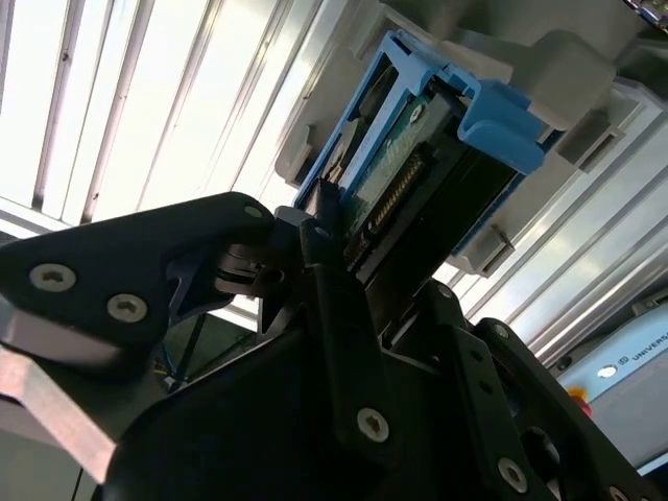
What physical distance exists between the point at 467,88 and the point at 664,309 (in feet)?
1.247

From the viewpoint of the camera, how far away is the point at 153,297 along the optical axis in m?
0.073

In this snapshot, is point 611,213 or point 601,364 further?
point 601,364

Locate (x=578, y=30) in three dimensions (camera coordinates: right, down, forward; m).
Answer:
(0.163, -0.144, 0.270)

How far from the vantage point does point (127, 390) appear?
0.066 m

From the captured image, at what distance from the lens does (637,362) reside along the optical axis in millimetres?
393

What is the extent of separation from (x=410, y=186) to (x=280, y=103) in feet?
0.741

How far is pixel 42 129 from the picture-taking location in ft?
1.041

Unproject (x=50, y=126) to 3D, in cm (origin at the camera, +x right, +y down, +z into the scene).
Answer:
(-21.8, -9.4, 31.7)

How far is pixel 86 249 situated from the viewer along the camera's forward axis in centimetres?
7.5

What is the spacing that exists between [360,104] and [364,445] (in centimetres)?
16.6

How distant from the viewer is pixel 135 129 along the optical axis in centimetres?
31.7

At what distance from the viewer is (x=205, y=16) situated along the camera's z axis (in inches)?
10.84

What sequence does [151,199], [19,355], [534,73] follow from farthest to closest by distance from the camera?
[151,199] → [534,73] → [19,355]

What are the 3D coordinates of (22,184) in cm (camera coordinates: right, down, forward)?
(-25.9, -5.4, 34.2)

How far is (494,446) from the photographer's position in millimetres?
73

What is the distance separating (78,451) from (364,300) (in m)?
0.059

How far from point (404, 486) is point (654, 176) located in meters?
0.381

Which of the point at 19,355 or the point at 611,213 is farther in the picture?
the point at 611,213

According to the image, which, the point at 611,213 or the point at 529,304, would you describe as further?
the point at 529,304

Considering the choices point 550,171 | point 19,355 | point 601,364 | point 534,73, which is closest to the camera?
point 19,355

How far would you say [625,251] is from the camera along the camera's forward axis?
1.227 ft

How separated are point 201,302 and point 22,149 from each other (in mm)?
324
